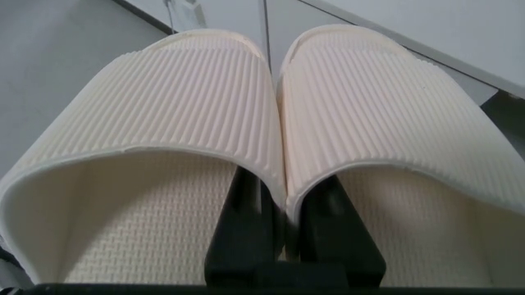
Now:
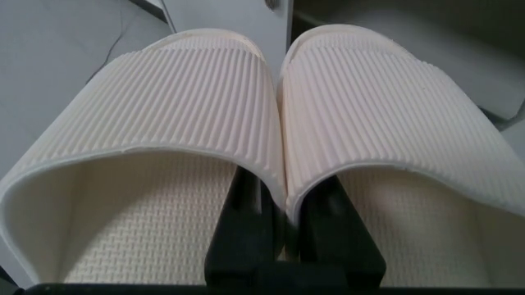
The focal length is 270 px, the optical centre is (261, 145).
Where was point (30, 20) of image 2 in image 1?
[91, 66]
